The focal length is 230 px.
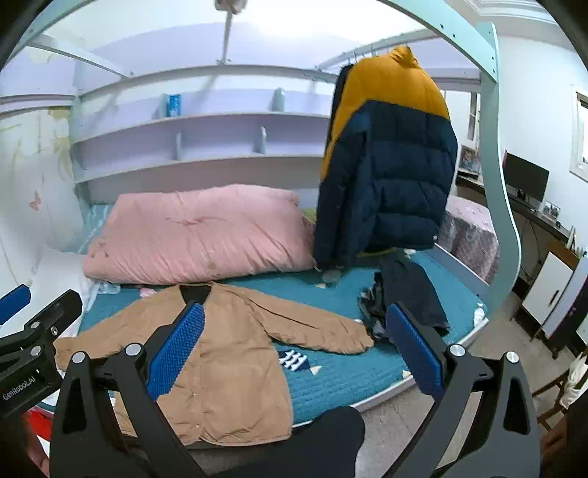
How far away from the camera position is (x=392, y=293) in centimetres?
65.0

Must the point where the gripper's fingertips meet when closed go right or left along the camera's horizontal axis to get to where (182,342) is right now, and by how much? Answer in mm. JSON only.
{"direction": "left", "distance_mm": 51}

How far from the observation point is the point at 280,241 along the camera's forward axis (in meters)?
0.832

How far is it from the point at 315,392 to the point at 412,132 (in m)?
0.835

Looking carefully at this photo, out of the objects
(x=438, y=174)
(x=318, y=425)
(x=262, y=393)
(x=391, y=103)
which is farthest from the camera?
(x=438, y=174)

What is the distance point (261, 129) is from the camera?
1.124 m

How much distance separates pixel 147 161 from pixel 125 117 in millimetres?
323

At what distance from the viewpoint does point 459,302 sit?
75.4 centimetres

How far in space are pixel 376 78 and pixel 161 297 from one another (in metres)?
1.022

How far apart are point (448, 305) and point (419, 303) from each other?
285 millimetres

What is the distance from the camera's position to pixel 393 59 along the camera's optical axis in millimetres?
515

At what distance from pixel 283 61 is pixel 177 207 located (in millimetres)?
1007

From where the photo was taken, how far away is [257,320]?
667 mm

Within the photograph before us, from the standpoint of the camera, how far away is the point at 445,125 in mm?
627

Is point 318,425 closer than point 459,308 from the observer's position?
Yes

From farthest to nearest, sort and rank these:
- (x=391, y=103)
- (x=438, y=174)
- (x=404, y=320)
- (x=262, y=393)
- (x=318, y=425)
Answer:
(x=438, y=174), (x=391, y=103), (x=262, y=393), (x=318, y=425), (x=404, y=320)

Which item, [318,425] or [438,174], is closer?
[318,425]

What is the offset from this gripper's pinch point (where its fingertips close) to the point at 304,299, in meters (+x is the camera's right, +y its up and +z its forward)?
(0.036, -0.166, 0.666)

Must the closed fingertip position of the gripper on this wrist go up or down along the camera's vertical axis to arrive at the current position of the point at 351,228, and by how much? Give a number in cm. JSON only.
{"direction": "up", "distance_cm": 8.3}

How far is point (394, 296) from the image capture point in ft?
2.106

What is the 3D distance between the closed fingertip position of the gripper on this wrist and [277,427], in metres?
0.460

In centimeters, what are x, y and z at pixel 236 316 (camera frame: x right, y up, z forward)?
(-18.4, -23.5, 69.1)

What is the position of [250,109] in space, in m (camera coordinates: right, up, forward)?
(-0.248, 0.768, 1.138)

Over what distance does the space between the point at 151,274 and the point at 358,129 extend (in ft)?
2.741

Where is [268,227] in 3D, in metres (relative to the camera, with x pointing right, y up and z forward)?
(-0.094, 0.056, 0.840)

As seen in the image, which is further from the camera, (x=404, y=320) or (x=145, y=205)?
(x=145, y=205)

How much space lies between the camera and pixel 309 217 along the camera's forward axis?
993 mm
